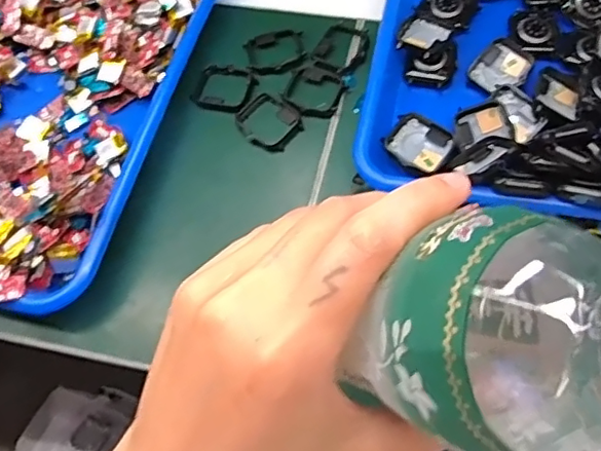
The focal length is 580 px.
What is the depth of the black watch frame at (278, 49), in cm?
47.3
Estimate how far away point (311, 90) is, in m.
0.449
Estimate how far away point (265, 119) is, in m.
0.439
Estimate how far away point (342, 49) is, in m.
0.468
